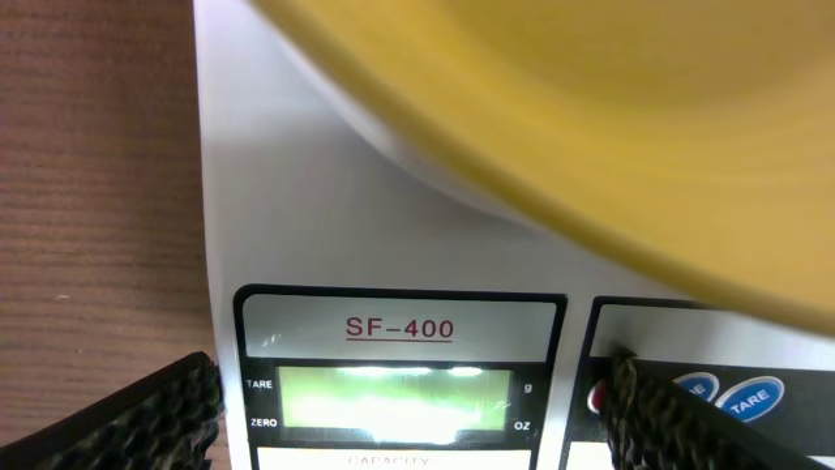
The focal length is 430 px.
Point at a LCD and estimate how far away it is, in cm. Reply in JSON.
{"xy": [412, 404], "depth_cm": 9.5}
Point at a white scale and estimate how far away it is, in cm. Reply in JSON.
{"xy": [405, 307], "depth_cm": 8.7}
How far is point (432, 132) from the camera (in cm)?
7.1
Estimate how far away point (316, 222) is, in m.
0.082
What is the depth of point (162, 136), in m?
0.100
